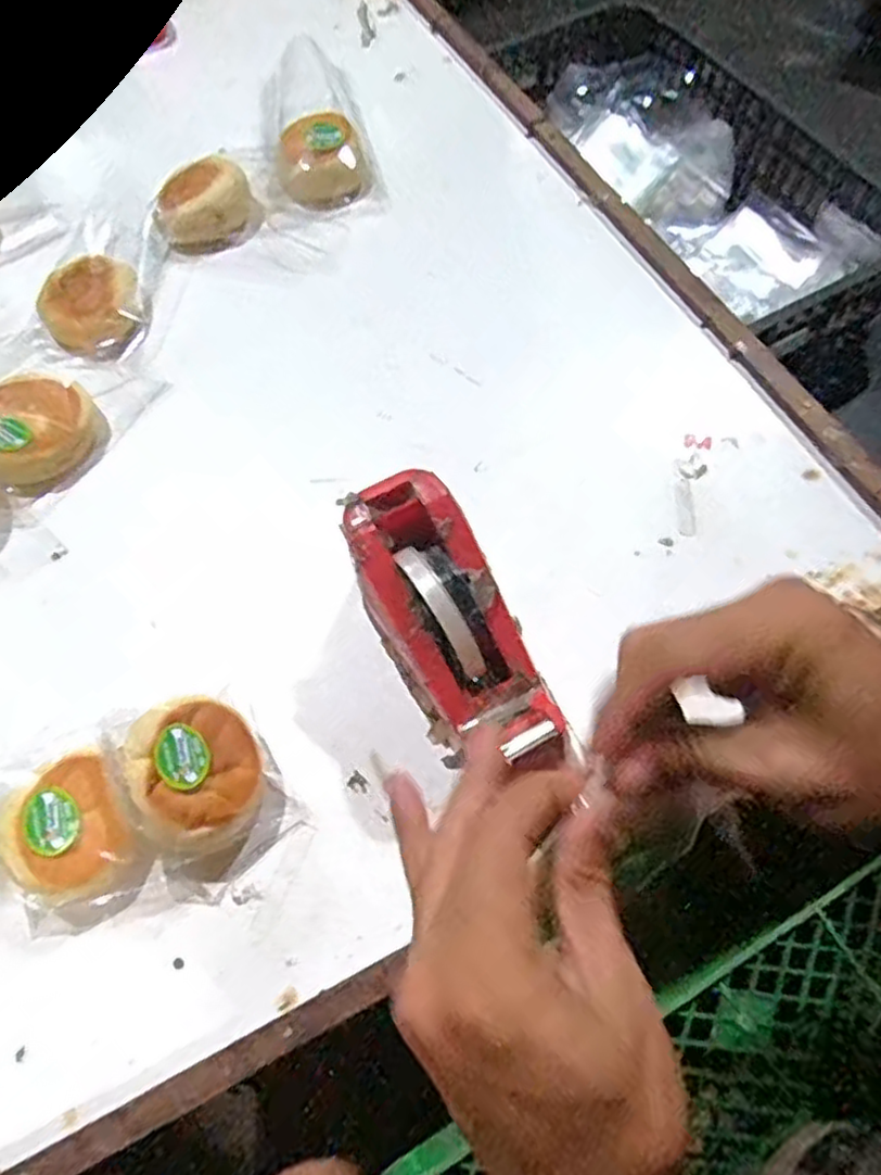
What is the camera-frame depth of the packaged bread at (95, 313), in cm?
62.8
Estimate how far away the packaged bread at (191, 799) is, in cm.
46.2
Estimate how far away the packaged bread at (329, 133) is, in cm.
72.1
